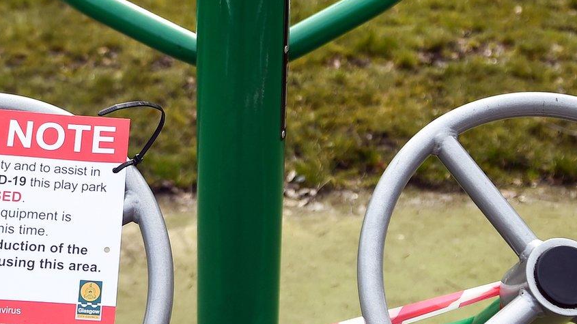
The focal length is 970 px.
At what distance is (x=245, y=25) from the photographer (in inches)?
40.0

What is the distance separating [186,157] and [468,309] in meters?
0.92

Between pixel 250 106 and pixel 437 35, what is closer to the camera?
pixel 250 106

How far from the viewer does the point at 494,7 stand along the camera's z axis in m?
3.79

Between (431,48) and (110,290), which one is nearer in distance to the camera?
(110,290)

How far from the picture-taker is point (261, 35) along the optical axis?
103 centimetres

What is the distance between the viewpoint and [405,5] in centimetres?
382

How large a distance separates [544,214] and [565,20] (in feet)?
4.31

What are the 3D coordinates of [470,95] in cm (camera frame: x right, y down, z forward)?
(58, -22, 320)

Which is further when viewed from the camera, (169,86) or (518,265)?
(169,86)

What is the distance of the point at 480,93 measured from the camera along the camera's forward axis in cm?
320

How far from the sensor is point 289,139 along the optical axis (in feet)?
9.60

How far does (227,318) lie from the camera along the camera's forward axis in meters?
1.14

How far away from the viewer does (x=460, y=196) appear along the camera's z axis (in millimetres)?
2684

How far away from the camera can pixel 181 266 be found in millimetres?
2377

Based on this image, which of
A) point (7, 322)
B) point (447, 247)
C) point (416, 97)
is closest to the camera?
point (7, 322)

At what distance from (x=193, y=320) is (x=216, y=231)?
115 centimetres

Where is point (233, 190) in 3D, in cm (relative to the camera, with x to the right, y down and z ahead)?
(-6, 3, 108)

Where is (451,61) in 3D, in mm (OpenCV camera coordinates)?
(558, -349, 3387)

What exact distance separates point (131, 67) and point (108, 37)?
0.97 feet

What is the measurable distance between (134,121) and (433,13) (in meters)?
1.36

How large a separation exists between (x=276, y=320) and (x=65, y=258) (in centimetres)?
33

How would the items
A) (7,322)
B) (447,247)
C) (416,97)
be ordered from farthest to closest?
(416,97) → (447,247) → (7,322)
